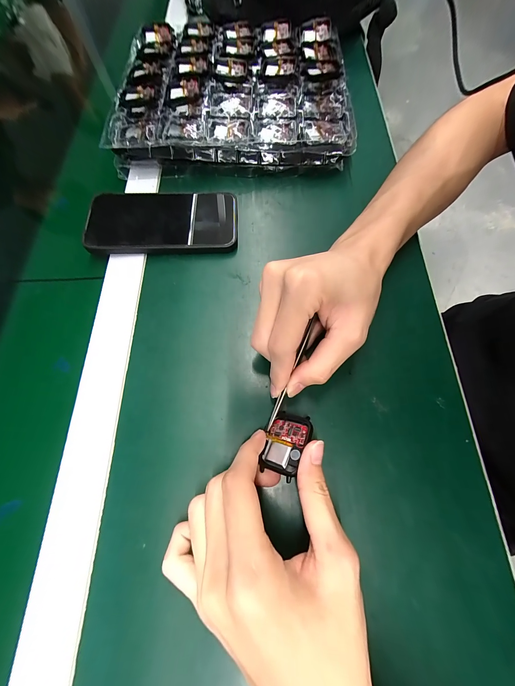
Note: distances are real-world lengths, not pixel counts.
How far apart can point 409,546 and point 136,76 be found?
0.565 m

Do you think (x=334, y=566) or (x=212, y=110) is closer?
(x=334, y=566)

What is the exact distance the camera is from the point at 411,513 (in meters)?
0.185

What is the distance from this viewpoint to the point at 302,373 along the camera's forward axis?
187mm

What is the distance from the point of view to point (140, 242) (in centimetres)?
25.8

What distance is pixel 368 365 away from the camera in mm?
226

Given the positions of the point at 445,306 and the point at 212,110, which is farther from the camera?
the point at 445,306

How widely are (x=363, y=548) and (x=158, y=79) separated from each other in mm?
543

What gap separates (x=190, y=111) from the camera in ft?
0.966

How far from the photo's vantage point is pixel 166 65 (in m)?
0.326

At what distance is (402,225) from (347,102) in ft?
0.640

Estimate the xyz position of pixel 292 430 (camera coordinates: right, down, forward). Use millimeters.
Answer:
(28, 69, 195)

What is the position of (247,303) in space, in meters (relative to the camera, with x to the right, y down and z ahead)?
(-0.010, -0.040, 0.250)

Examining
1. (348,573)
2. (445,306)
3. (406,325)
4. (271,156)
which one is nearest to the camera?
(348,573)

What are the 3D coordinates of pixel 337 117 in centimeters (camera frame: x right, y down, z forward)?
(9.4, -26.5, 29.1)

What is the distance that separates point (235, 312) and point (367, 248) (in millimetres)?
128

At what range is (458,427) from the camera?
20.6 centimetres

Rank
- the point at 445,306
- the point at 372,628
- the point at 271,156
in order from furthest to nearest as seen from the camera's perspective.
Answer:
the point at 445,306 > the point at 271,156 > the point at 372,628

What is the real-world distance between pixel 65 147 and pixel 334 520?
152.8 centimetres

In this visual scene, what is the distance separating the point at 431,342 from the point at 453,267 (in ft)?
4.273

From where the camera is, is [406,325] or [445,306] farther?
[445,306]

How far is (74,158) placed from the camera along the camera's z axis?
41.98 inches

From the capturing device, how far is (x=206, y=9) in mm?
395
